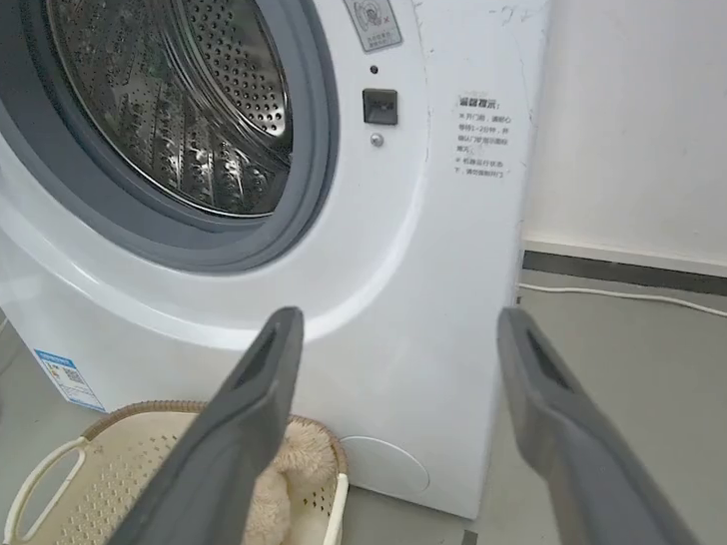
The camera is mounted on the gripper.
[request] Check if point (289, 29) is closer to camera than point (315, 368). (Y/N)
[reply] Y.
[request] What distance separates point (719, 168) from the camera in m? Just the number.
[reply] 0.712
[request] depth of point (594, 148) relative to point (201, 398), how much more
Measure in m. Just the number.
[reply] 0.193
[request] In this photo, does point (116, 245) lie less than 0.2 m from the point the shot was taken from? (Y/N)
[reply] N.
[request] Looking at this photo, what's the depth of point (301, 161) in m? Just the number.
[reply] 0.353
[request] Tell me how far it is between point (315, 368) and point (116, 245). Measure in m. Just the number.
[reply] 0.232
